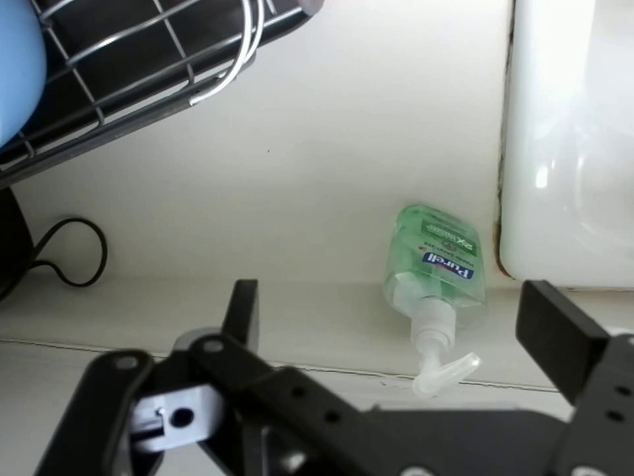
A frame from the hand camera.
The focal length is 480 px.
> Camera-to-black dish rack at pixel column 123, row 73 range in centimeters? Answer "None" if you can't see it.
35.0 cm
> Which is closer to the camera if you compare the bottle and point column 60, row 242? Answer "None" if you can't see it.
the bottle
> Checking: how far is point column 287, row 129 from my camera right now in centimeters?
39.6 cm
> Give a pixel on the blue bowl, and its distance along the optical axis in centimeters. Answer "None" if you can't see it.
column 14, row 63, 28.6 cm
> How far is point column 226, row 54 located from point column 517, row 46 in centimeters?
19.4 cm
